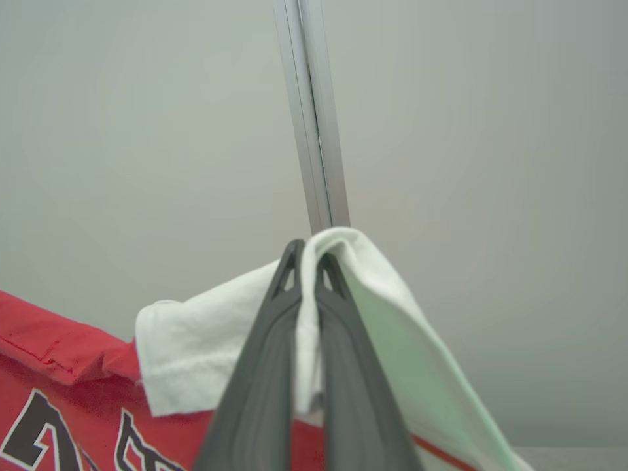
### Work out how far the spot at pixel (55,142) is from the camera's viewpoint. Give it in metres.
About 0.627 m from the camera.

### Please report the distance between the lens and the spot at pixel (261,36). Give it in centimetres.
Somewhere near 48.4 cm.

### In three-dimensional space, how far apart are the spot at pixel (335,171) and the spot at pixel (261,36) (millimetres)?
approx 235 mm

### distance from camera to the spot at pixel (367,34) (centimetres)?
44.6 cm.

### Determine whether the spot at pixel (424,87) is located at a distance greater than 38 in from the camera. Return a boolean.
false

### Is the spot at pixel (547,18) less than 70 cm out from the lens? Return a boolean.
true

